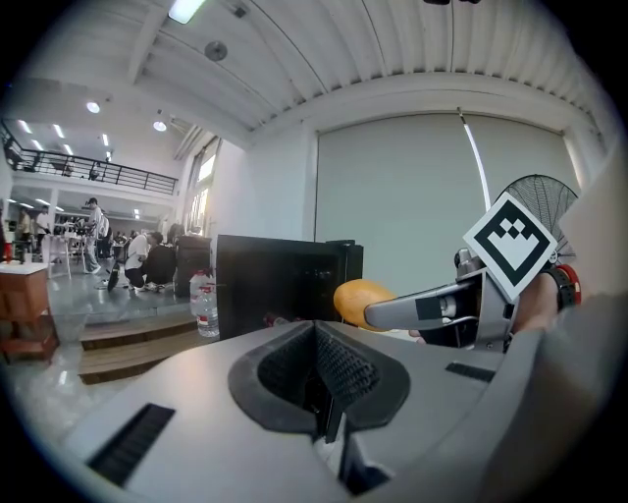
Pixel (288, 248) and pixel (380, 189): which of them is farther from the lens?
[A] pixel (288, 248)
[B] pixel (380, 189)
B
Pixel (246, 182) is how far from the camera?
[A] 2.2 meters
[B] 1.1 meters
A
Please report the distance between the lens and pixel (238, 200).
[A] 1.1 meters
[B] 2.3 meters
B
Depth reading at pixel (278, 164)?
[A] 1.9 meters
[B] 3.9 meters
A
